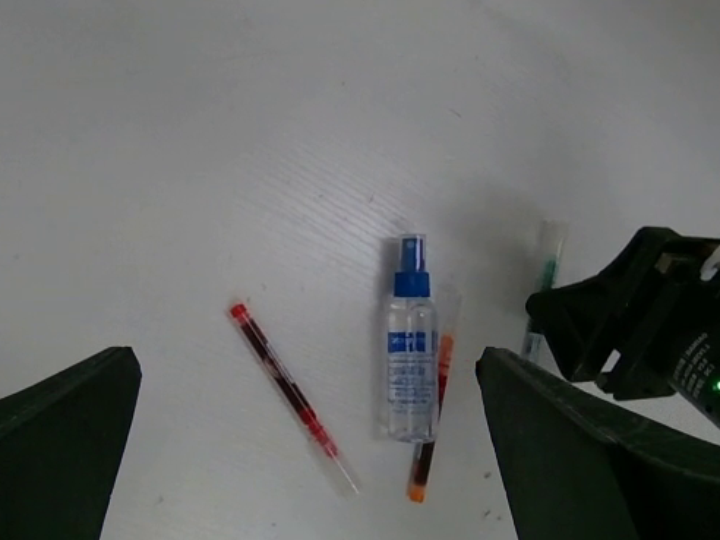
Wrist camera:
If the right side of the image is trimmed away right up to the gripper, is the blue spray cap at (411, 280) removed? Yes
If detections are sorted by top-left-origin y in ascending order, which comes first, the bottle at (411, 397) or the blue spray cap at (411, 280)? The blue spray cap
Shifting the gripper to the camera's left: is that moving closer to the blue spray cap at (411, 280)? No
